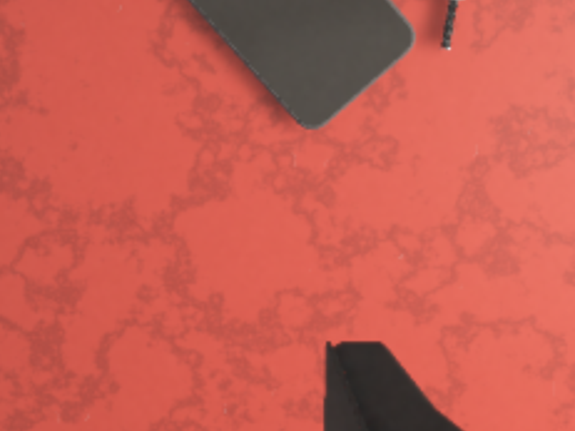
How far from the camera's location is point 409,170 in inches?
17.95

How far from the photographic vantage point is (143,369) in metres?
0.473

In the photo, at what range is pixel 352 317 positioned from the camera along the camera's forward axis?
0.475m

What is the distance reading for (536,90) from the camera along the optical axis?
451 mm

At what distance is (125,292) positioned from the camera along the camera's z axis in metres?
0.461

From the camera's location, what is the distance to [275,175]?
1.478 feet

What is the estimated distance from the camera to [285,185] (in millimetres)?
452
